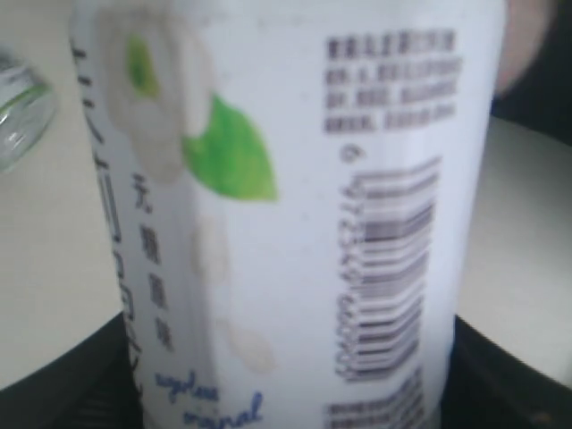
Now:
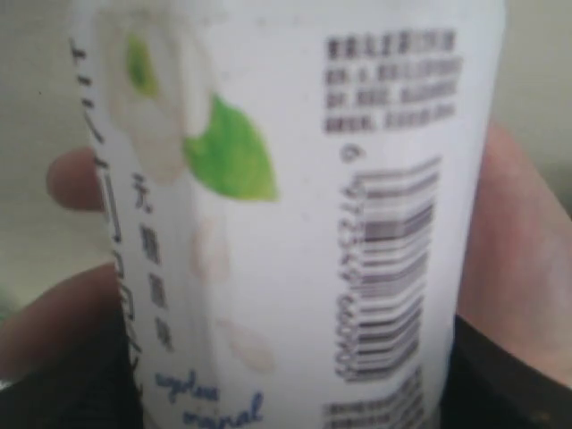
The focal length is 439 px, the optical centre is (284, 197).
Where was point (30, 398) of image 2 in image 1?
on the gripper
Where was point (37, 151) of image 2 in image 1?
out of view
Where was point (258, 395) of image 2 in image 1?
moved
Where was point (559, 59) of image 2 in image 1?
out of view
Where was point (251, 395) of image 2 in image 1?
moved
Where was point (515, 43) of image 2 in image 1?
out of view
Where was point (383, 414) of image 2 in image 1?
on the gripper
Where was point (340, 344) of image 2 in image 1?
moved
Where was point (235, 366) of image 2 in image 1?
moved
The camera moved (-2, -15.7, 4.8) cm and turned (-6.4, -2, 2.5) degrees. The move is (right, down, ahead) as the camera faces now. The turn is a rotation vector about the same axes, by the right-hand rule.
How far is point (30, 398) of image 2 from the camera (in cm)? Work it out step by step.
In image 1: it moves with the camera, so can't triangulate
Depth ≈ 6.3 cm
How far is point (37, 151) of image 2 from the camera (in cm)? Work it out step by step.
In image 1: out of view, so can't triangulate
Depth ≈ 22.3 cm
